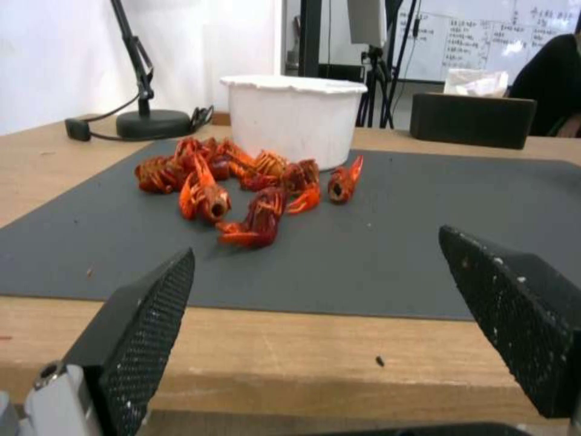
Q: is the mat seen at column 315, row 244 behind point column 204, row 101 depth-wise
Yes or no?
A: No
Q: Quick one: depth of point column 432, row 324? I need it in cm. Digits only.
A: 19.0
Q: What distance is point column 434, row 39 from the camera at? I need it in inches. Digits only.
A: 88.3
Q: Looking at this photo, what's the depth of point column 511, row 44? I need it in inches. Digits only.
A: 89.9
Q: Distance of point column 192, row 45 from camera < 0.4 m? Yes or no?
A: No
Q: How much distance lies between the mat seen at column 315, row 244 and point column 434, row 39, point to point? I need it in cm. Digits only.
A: 249.3
